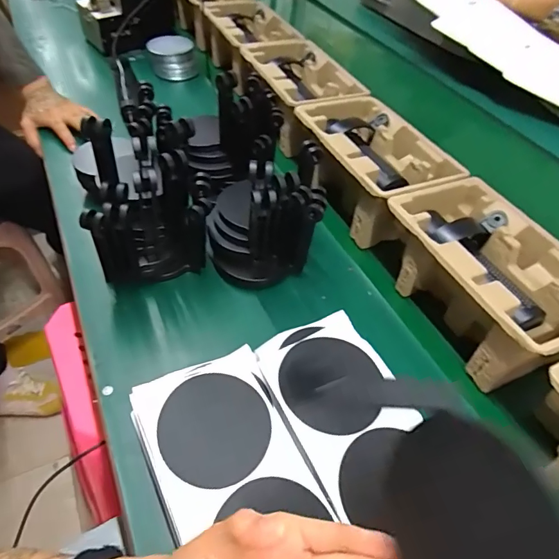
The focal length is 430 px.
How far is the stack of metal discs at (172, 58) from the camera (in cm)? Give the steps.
Endpoints: (146, 50), (196, 50)
True span ≈ 10.8 cm
Span in the image = 196 - 146 = 50 px
Depth = focal length × true span / span in the image = 430 × 10.8 / 50 = 92.9 cm
